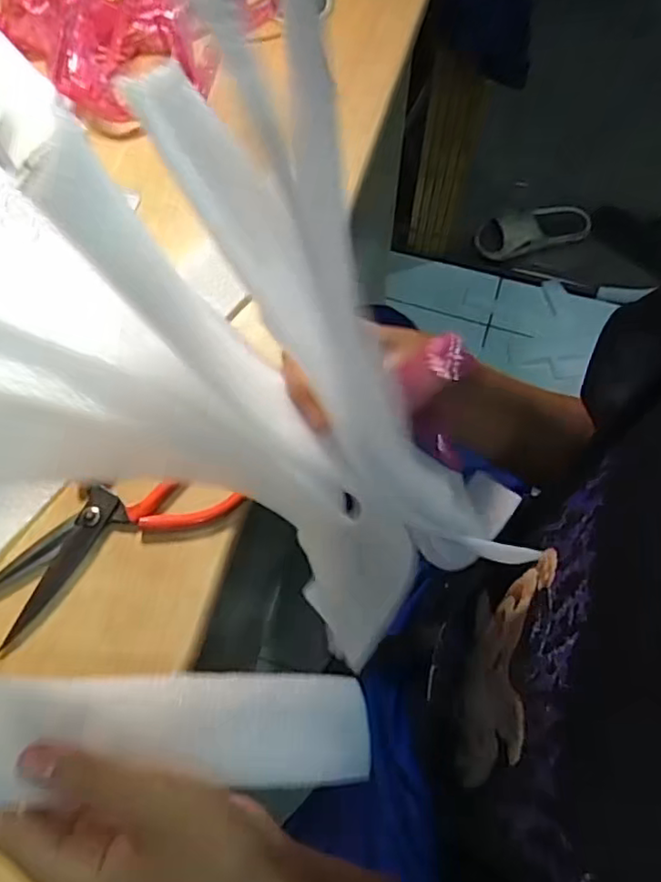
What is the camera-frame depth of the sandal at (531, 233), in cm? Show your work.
Edge pixels: (474, 245), (590, 215)
Real size across the line of sight ≈ 27.7 cm
Size in pixels = sqrt((590 - 474)^2 + (245 - 215)^2) = 120 px
Focal length ≈ 620 px
Distance = focal length * real size / size in pixels = 620 * 27.7 / 120 = 143.1 cm
